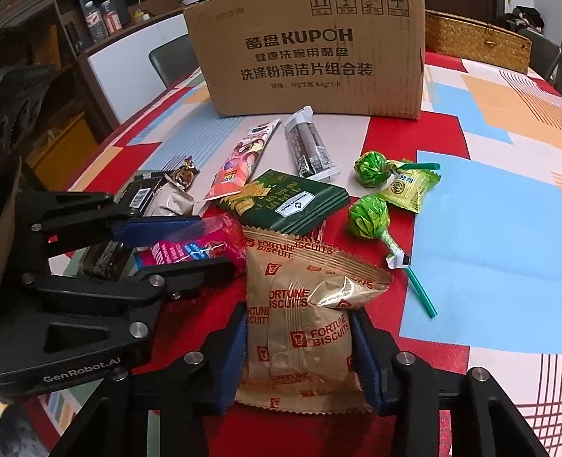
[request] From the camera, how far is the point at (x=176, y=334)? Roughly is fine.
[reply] 14 centimetres
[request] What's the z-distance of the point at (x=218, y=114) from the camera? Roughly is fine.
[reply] 32 centimetres
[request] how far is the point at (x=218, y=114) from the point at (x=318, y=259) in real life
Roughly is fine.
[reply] 29 centimetres
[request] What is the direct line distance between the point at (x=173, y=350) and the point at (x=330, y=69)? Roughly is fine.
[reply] 26 centimetres
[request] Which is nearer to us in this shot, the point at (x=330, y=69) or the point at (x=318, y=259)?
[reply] the point at (x=318, y=259)
